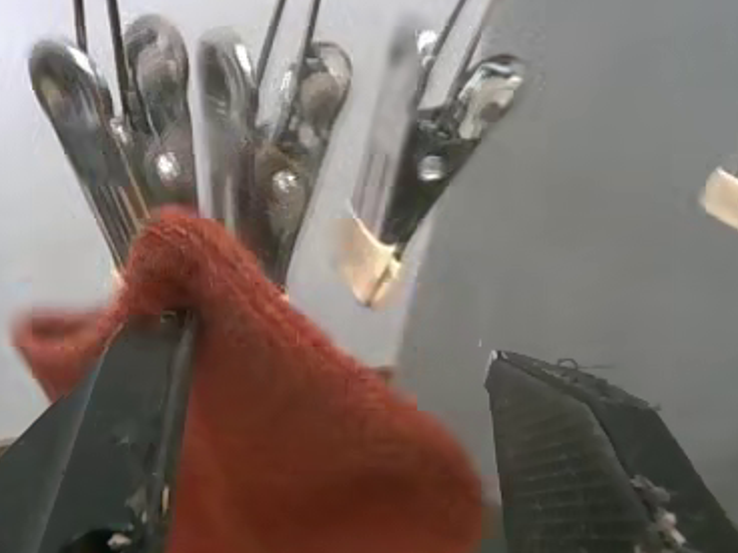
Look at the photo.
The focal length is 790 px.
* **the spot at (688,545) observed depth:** 2.7 inches
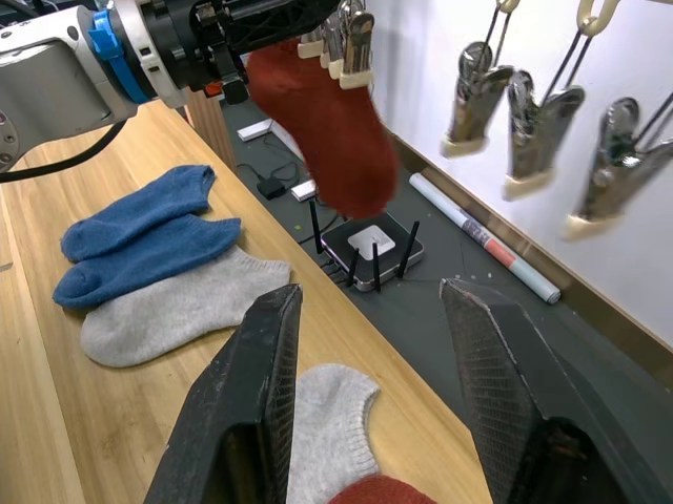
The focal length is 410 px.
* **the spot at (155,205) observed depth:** 18.1 inches
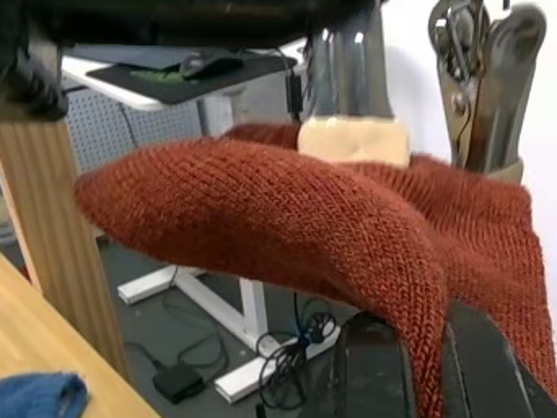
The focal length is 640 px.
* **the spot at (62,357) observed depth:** 15.6 inches
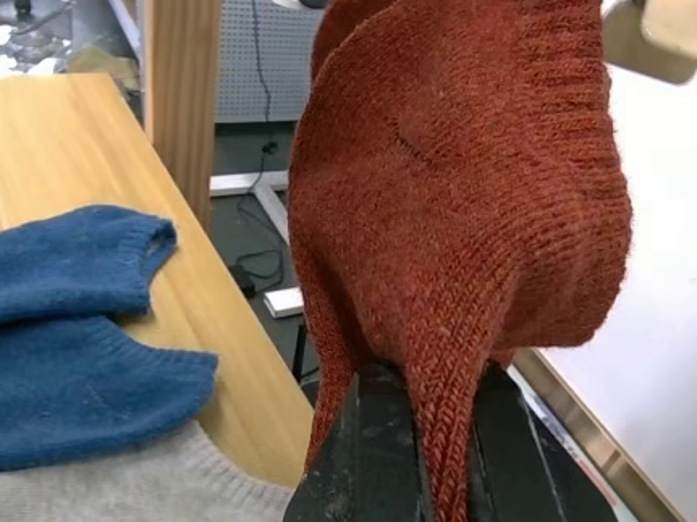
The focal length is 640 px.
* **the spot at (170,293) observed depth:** 12.9 inches
